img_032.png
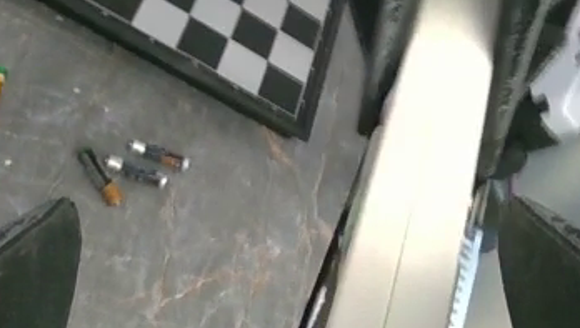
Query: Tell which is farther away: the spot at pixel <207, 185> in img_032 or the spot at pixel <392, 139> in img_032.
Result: I'd go with the spot at pixel <207, 185> in img_032.
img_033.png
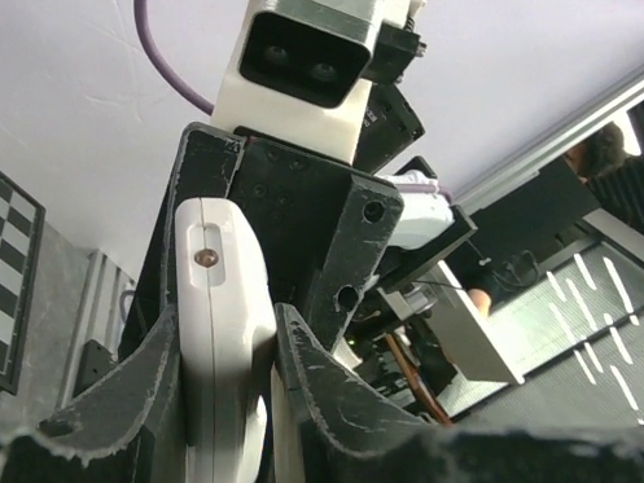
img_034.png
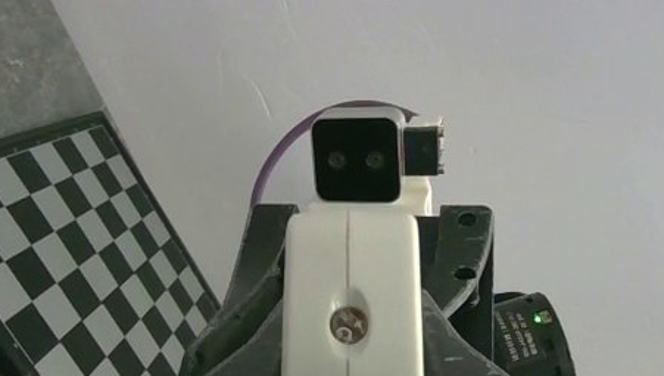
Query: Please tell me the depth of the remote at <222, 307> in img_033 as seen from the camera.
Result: I'd say 11.1 centimeters.
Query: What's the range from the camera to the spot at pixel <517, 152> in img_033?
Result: Maybe 91.1 centimeters.
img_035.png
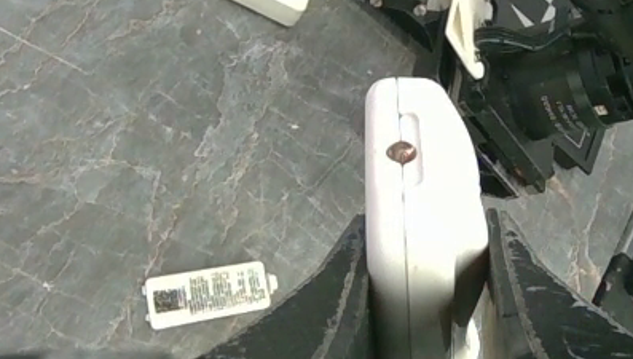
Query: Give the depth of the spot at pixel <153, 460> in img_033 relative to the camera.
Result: Maybe 6.6 centimeters.
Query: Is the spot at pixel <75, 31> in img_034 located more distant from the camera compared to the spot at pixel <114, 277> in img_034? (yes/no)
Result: yes
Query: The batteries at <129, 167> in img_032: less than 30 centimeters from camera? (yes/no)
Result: no
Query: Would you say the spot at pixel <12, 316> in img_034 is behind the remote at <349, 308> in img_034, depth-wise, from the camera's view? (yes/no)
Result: yes
